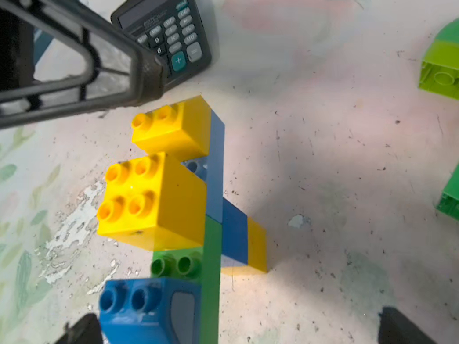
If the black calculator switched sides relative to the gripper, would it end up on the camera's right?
Yes
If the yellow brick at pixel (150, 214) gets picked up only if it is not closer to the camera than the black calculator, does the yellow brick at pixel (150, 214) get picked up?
No
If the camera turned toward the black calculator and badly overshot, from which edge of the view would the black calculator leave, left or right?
Right
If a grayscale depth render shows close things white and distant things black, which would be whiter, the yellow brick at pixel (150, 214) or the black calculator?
The yellow brick
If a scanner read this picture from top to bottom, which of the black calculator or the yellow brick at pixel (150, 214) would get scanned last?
The yellow brick
